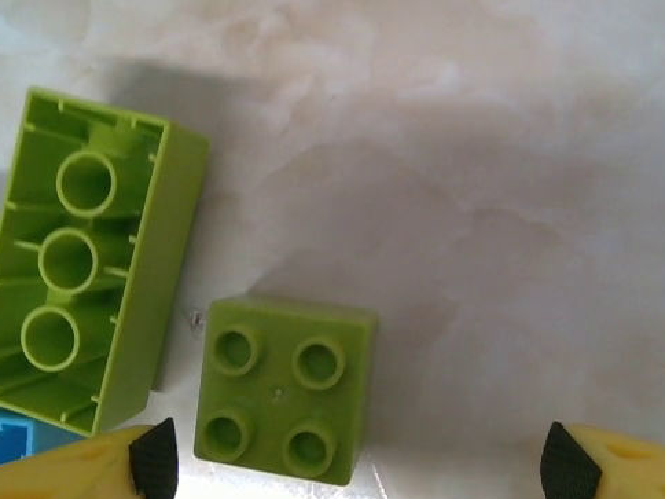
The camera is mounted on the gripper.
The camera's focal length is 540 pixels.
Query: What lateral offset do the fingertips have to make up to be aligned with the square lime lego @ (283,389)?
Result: Roughly 14 millimeters to the left.
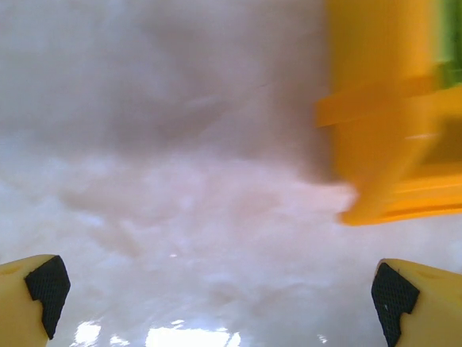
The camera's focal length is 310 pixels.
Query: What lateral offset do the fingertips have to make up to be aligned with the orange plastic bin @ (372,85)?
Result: Roughly 58 millimeters to the right.
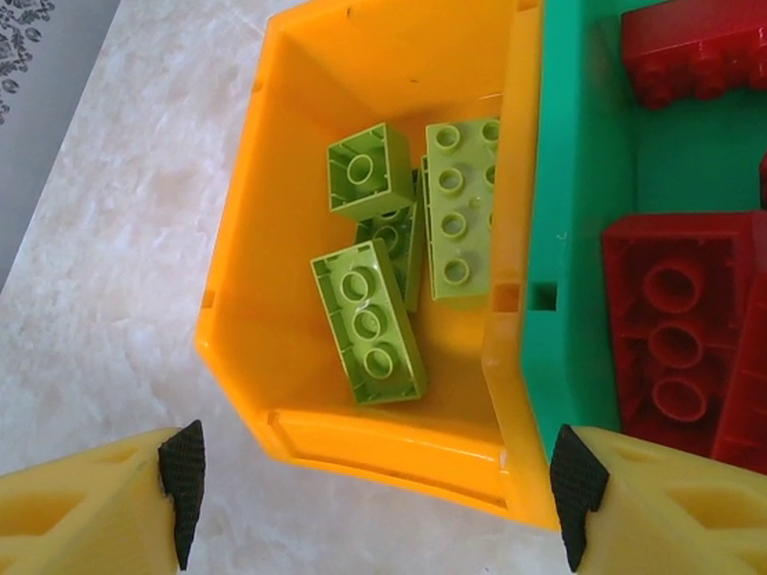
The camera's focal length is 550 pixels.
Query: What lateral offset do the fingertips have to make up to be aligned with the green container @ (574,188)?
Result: Roughly 48 millimeters to the right.
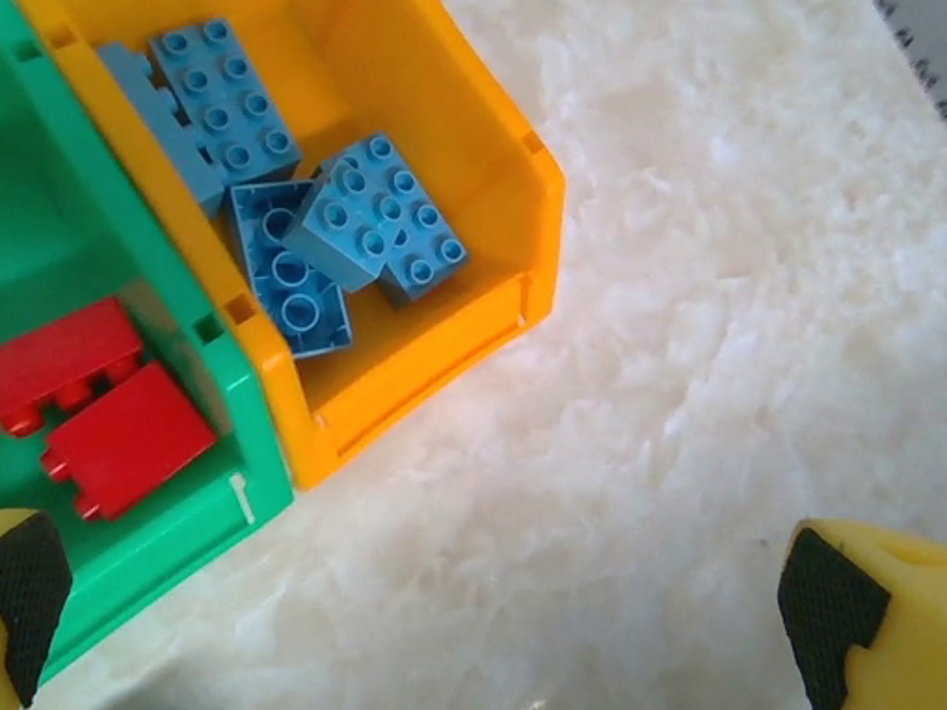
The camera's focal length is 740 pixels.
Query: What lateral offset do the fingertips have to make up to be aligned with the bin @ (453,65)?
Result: Roughly 11 millimeters to the right.
